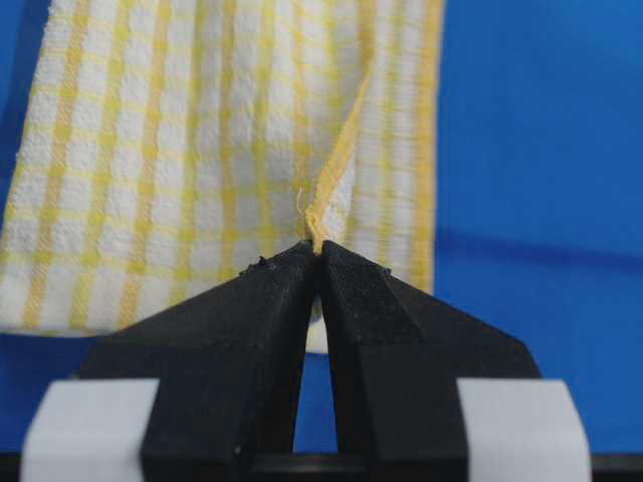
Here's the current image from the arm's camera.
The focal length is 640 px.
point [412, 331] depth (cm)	10
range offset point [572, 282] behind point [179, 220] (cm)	3
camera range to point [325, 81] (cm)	23
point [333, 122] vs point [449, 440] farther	point [333, 122]
